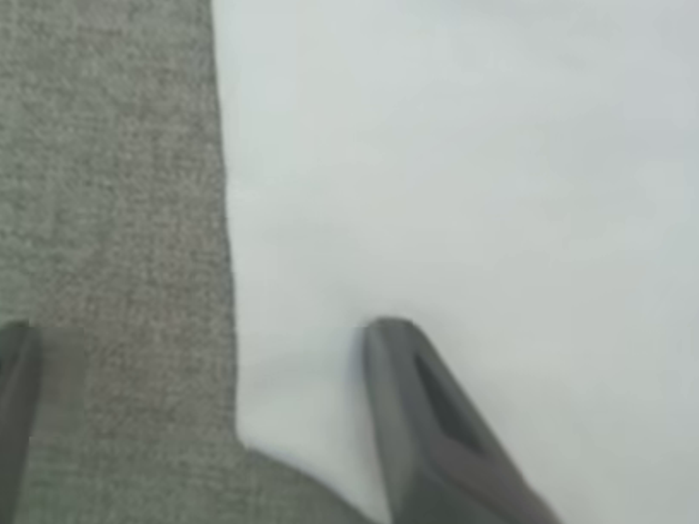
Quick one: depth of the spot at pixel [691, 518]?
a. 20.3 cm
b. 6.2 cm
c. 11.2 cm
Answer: c
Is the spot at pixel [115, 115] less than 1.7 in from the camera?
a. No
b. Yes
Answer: a
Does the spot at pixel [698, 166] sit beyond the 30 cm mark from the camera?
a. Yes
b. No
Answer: b
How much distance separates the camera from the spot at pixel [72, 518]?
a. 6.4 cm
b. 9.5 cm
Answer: b
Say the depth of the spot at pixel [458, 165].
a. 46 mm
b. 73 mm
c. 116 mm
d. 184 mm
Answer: c
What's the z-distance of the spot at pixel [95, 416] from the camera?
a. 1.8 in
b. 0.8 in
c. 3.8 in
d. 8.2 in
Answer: c
